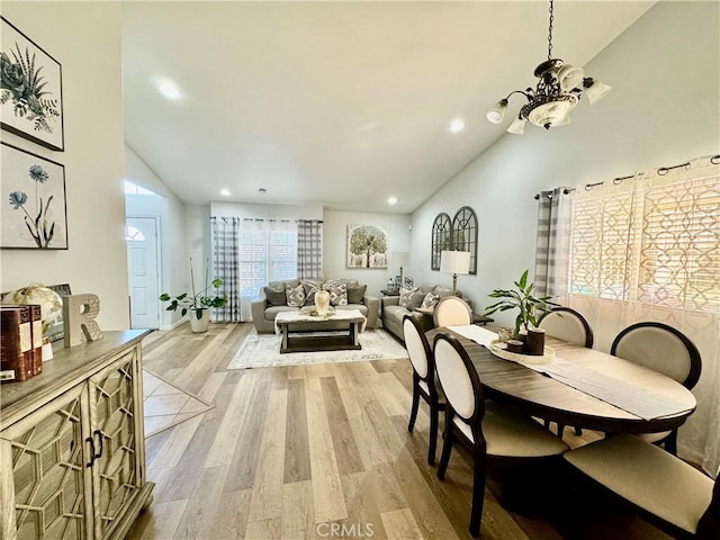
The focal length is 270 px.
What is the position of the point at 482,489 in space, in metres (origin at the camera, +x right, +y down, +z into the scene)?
(0.59, 1.06, 1.31)

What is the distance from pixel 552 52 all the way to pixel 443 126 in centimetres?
115

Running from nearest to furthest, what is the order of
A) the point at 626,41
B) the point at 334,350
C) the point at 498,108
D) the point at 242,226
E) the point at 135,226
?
1. the point at 498,108
2. the point at 626,41
3. the point at 334,350
4. the point at 135,226
5. the point at 242,226

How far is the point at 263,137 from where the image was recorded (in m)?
3.44

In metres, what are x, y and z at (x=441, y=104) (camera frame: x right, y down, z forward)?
(0.88, -1.80, 2.96)

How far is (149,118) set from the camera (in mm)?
3072

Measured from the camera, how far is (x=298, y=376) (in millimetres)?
3152

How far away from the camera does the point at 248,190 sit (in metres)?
5.02

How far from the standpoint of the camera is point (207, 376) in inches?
122

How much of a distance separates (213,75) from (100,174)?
1.59m

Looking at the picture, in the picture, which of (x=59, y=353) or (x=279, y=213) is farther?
(x=279, y=213)

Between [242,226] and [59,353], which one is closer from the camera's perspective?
[59,353]

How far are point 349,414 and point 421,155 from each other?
3.50 meters

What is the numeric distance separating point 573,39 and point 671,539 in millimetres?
3510

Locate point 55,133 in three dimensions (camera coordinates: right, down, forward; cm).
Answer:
(-139, -63, 125)

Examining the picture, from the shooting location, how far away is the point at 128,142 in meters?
3.54

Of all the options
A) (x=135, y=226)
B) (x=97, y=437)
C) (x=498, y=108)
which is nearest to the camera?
(x=97, y=437)

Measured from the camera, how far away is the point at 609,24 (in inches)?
87.7

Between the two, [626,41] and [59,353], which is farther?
[626,41]

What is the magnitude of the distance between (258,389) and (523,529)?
2363 mm

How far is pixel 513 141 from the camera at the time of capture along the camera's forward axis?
3447mm

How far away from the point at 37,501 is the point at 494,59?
12.3ft

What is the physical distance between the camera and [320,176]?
4.52 m
